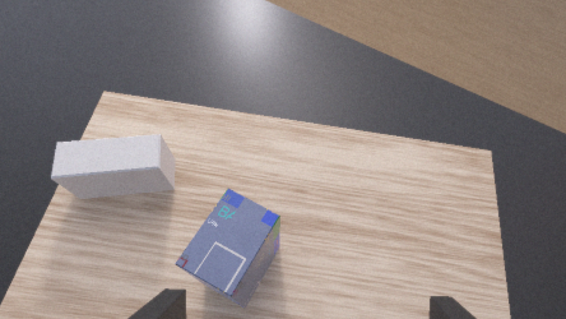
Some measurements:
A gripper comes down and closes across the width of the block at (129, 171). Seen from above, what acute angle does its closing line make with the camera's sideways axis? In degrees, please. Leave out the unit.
82
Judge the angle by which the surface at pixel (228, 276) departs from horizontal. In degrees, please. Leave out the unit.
0
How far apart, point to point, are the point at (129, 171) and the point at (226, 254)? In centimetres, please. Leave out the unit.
13.7
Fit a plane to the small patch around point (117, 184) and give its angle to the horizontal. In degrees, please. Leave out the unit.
90
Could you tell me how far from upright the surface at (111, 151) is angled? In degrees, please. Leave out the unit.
90
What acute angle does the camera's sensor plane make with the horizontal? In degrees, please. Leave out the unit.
29
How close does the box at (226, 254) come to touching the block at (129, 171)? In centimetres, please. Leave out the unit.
7.9
